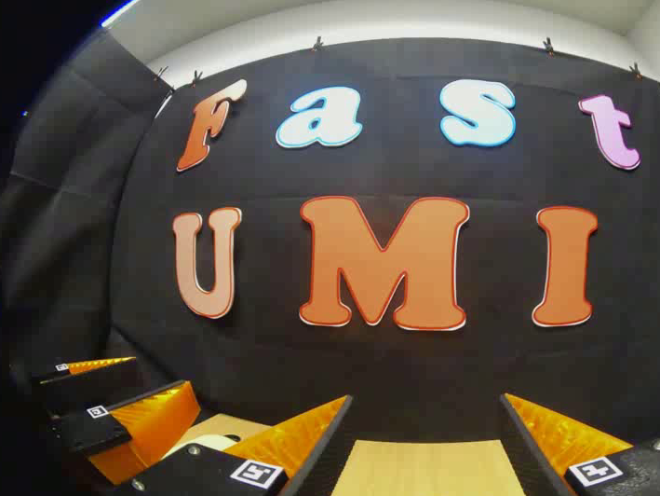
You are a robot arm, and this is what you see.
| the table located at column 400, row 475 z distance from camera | 468 mm. |
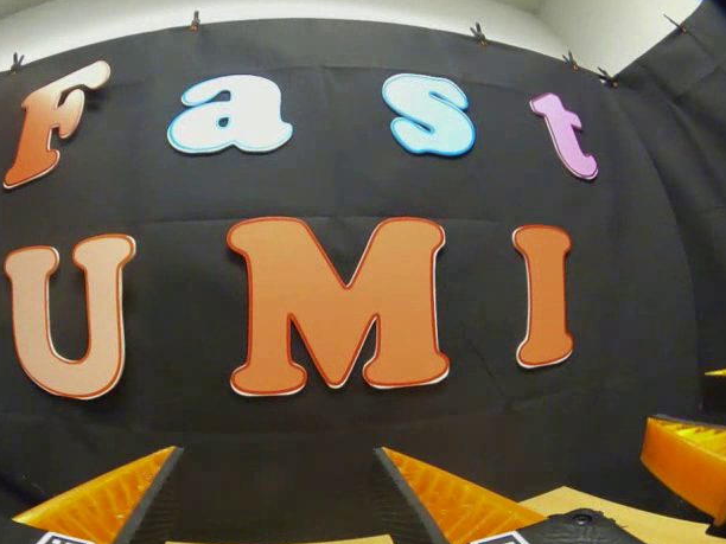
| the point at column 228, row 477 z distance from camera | 556 mm. |
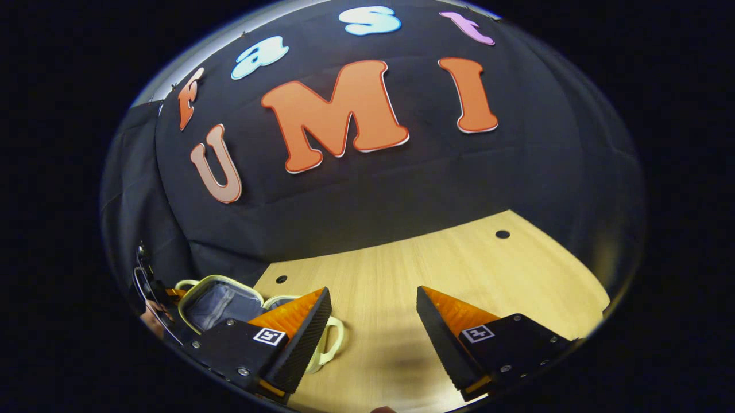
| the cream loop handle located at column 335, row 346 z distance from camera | 295 mm. |
